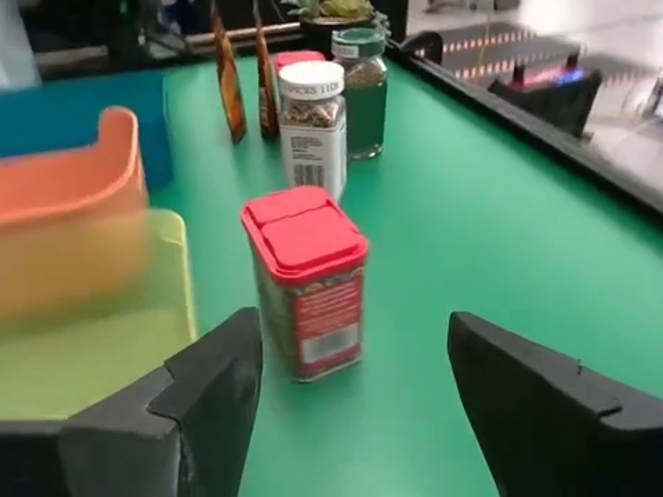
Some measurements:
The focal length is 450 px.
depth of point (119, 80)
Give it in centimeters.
The camera is 44.3 cm from point (119, 80).
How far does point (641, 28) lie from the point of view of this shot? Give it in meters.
It's roughly 4.236 m from the lens.
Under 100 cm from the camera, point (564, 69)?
No
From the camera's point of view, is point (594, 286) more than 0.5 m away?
No
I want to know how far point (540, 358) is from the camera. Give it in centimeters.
The depth is 7.7 cm.
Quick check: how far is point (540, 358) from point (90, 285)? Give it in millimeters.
That's roughly 262 mm.
